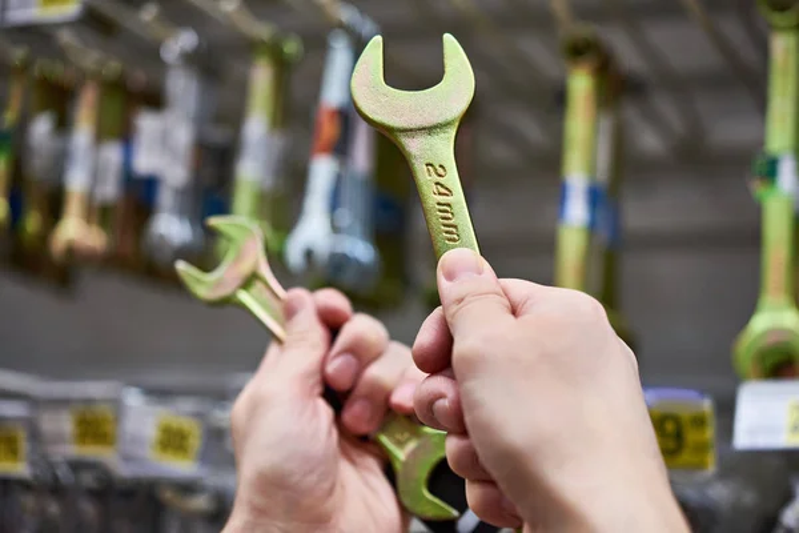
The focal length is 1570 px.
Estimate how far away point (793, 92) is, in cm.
120.3
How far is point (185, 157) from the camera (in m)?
1.539
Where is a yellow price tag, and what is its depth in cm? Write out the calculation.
Location: (685, 435)
Edge pixels: (666, 403), (706, 469)
Size in the image = √((706 - 666)² + (469 - 403)²) = 77 px
Physical size ≈ 5.5 cm
Depth = focal length × physical size / size in the image = 1570 × 5.5 / 77 = 112.1 cm
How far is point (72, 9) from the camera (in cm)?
144.6
